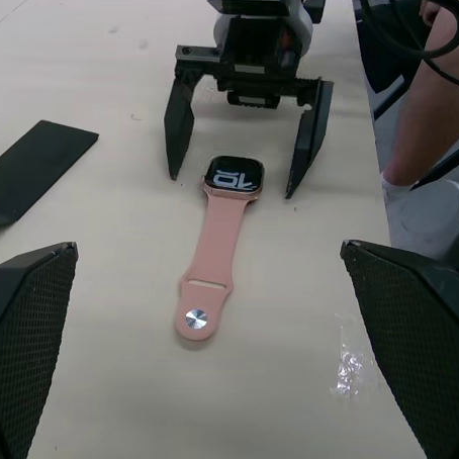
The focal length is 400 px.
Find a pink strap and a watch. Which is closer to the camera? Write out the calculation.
Pink strap: at (211, 266), depth ≈ 22.1 cm
Watch: at (234, 180), depth ≈ 25.6 cm
Comparison: 22.1 < 25.6
Closer: pink strap
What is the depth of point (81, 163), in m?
0.302
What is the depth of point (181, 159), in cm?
27.4
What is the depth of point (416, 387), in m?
0.072
